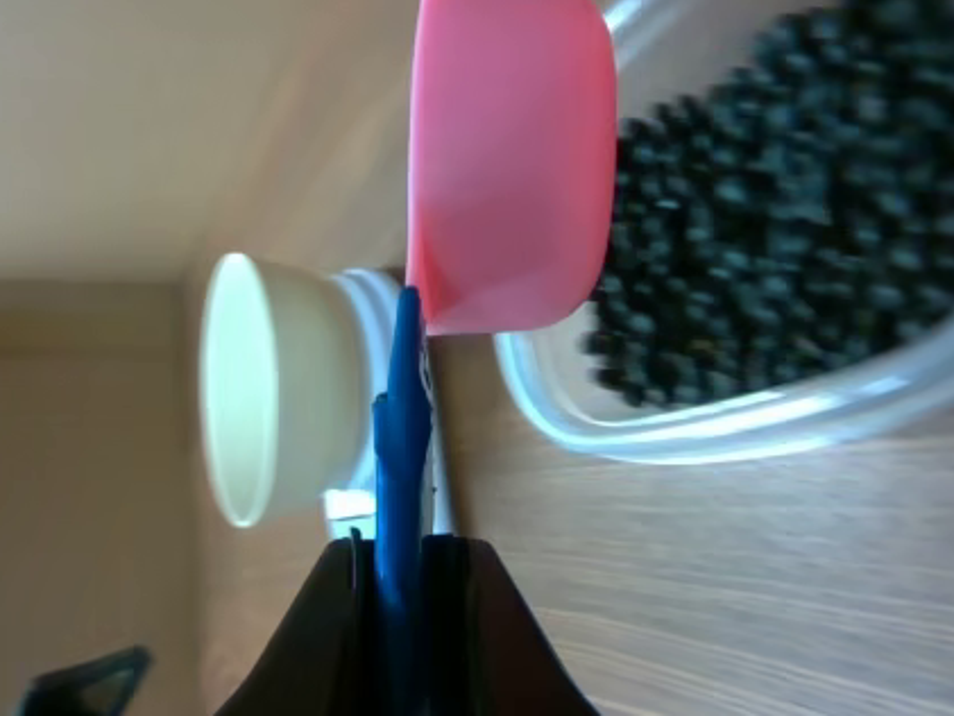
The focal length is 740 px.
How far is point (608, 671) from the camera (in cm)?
30.9
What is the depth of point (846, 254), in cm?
18.1
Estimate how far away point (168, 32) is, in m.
0.626
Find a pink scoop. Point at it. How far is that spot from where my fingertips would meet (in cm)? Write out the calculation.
Where the fingertips would meet: pixel (414, 576), depth: about 9.5 cm
Pink scoop: pixel (510, 114), depth: about 12.6 cm
Ahead = object depth - fingertip depth = 12.6 - 9.5 = 3.1 cm
Right of the fingertips: about 1.6 cm
Down from the fingertips: about -6.8 cm
Total distance = sqrt(ahead^2 + right^2 + down^2) = sqrt(3.1^2 + 1.6^2 + (-6.8)^2) = 7.6 cm
